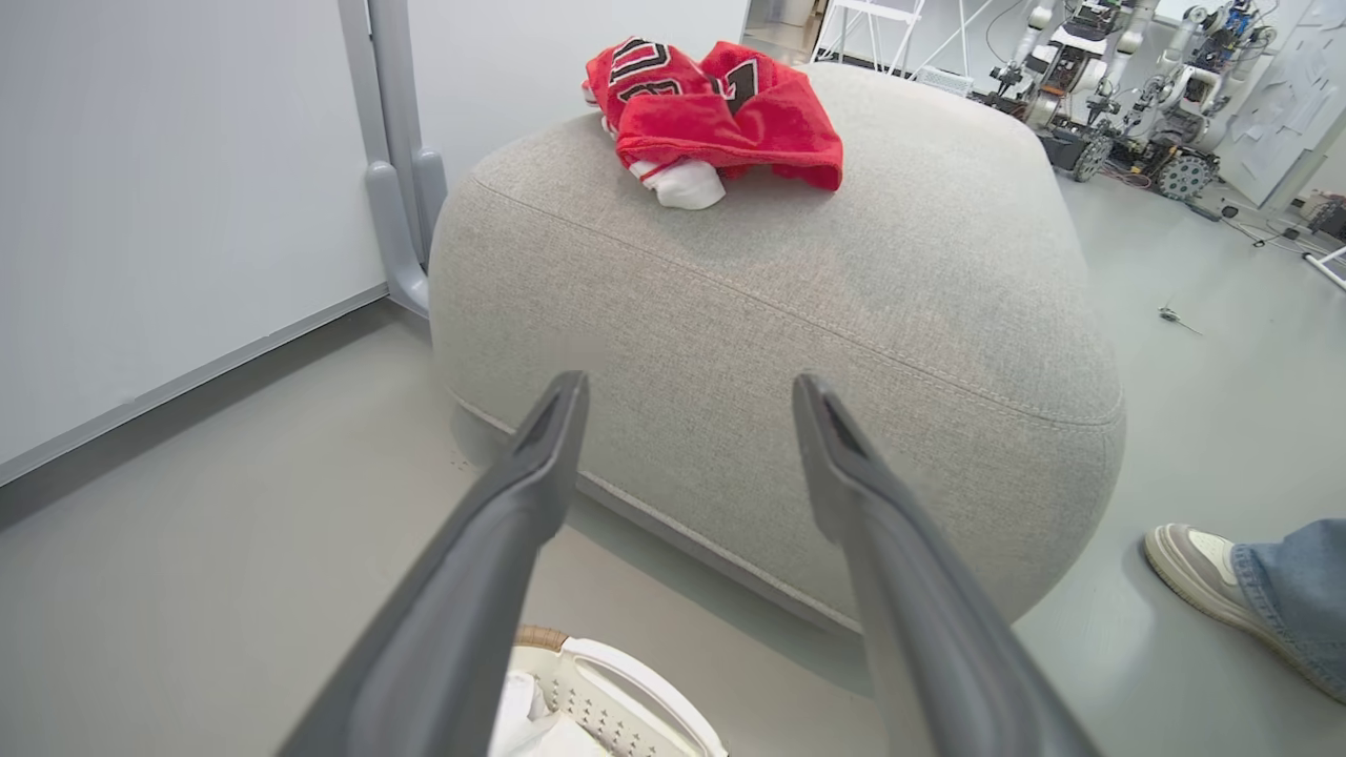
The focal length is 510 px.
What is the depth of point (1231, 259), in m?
1.822
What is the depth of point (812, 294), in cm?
34.6
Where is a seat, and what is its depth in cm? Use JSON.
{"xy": [789, 295], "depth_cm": 34.7}
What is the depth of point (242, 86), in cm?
47.0
